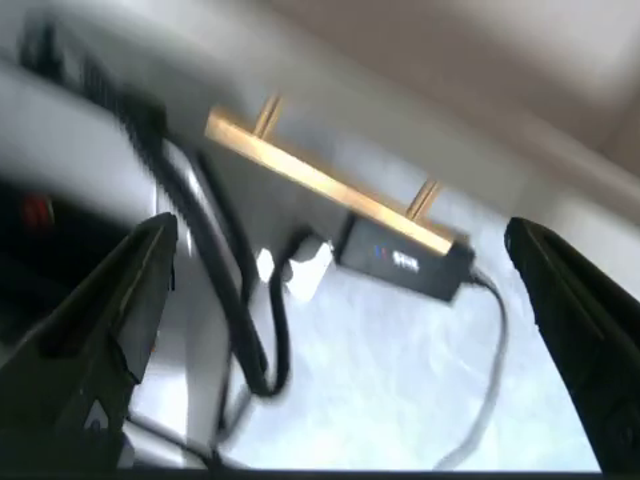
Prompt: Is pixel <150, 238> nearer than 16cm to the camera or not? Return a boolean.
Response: true

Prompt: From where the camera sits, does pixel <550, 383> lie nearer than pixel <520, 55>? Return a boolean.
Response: false

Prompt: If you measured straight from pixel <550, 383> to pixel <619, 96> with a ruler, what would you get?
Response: Just about 65cm.

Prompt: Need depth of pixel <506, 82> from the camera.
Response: Approximately 30cm.

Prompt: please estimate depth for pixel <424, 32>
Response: That's 29cm.

